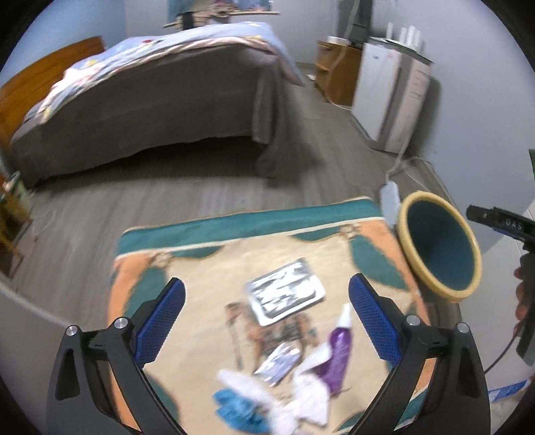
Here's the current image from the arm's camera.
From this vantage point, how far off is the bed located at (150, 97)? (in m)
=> 0.554
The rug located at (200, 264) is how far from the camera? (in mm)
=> 302
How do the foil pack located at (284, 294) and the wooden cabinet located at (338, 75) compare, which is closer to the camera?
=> foil pack
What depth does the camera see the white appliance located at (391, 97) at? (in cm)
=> 70.8
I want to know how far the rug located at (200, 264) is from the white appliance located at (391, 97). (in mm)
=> 1026
